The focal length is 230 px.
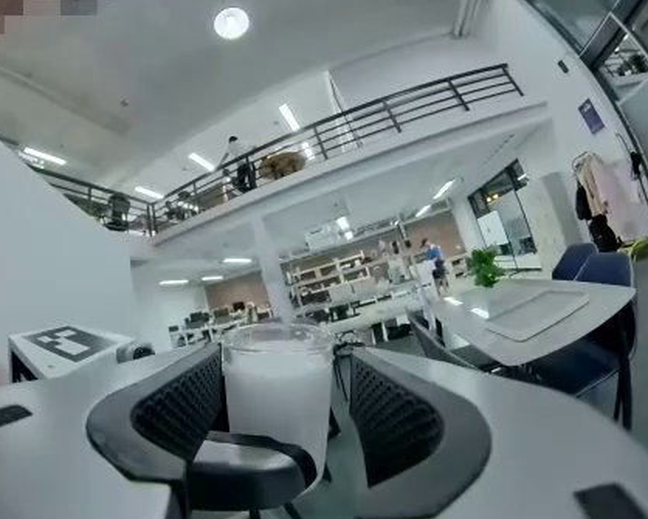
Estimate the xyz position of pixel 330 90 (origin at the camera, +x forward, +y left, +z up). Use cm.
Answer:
(506.3, -31.7, 422.1)

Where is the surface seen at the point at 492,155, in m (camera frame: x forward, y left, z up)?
(4.685, -3.988, 2.259)

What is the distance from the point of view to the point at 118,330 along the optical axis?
1.66 metres

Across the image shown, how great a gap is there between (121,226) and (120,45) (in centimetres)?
340.3

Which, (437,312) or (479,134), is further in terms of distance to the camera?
(479,134)

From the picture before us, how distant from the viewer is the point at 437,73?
11.113ft

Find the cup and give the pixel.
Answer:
(279,389)

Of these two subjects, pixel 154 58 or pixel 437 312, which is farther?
pixel 154 58

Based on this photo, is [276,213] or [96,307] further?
[276,213]

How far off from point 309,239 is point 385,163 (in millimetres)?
1582

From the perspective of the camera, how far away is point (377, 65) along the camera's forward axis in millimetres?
3585

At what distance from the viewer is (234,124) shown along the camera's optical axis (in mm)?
5173

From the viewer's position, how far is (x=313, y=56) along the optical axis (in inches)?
137.17

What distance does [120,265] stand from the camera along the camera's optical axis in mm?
1860

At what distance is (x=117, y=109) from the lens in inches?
118.63

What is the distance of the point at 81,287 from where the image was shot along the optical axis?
1.34m

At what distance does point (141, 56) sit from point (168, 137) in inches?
75.92

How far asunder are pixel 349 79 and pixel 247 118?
290.8 centimetres
